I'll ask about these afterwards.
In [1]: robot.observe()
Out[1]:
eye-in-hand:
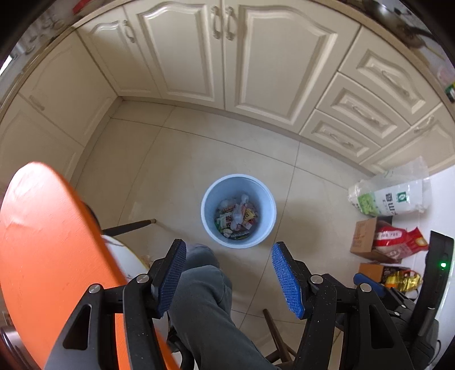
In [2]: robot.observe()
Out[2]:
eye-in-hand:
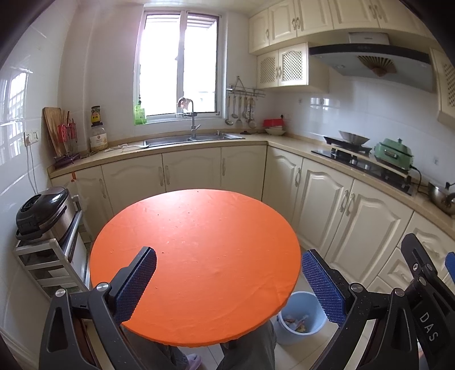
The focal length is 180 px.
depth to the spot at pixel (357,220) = 34.1 in
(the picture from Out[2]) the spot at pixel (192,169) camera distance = 54.4 in
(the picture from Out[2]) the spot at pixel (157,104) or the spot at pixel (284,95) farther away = the spot at pixel (284,95)
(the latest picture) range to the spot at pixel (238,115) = 75.6 in
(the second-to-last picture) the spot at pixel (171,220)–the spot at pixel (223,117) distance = 23.2 in
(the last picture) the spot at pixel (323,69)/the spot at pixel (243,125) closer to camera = the spot at pixel (323,69)
